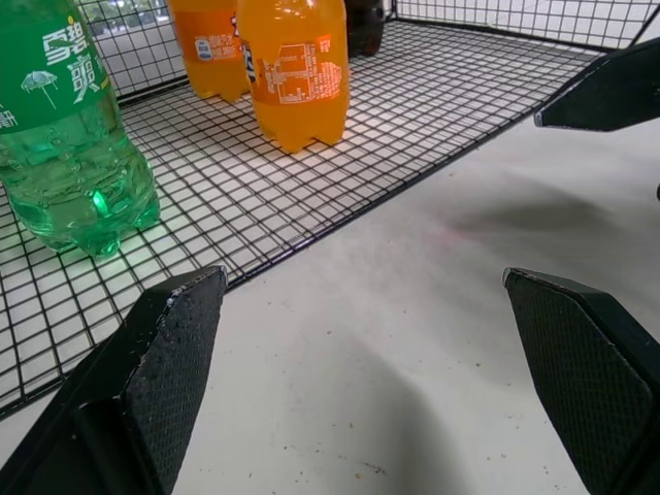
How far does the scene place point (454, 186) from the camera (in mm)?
217

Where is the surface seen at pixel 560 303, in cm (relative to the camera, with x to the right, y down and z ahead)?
(4.5, 1.1, 7.8)

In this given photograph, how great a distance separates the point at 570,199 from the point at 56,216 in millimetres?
238

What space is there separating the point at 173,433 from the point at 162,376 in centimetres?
1.1

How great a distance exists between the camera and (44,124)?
154 millimetres

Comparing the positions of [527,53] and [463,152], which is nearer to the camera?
[463,152]

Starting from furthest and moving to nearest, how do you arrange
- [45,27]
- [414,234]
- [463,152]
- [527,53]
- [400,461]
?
[527,53] > [463,152] > [414,234] > [45,27] > [400,461]

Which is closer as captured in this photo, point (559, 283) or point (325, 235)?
point (559, 283)

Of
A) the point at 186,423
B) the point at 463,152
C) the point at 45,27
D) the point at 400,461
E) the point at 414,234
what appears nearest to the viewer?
the point at 186,423

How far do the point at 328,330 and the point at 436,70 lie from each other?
0.277 meters

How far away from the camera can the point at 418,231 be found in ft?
0.631

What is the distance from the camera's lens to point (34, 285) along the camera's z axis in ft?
0.625

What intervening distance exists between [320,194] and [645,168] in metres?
0.170

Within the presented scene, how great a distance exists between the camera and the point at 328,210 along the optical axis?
0.213 metres

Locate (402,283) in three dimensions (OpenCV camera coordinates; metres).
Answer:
(0.030, 0.014, 0.169)

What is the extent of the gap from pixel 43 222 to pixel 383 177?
16.7 centimetres

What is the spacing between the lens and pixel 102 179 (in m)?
0.182

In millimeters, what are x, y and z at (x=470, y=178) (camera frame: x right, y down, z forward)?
(76, -38, 220)

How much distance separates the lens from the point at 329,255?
0.613 ft

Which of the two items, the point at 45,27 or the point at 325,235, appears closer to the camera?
the point at 45,27

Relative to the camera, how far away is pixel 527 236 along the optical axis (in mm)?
182

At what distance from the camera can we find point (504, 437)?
0.119m

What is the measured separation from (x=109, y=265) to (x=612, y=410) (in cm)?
20.3
